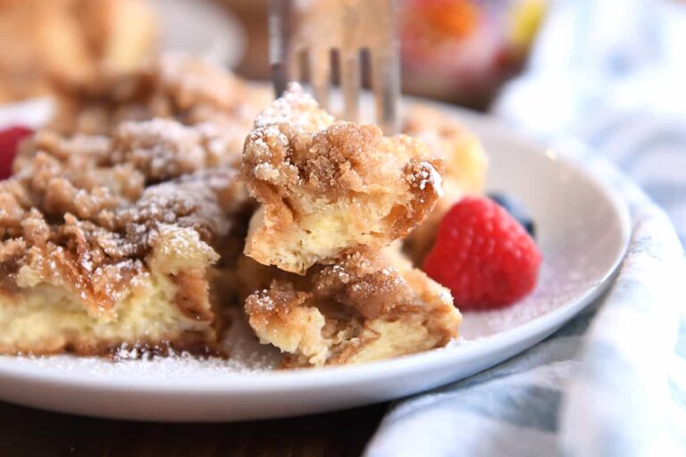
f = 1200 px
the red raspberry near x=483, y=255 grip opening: 2cm
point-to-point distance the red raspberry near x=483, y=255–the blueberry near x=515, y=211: 3cm
